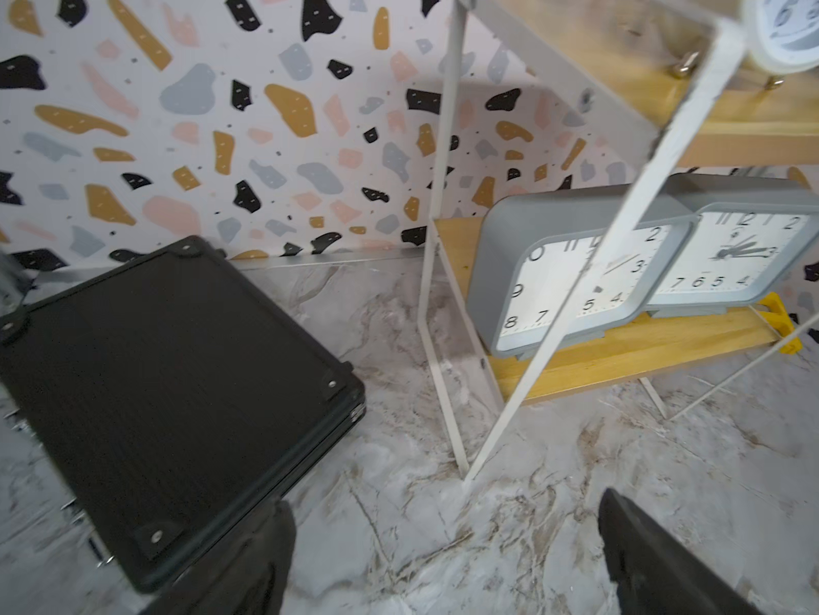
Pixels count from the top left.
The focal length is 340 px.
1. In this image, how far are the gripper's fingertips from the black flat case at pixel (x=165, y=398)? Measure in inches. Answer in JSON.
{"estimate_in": 13}
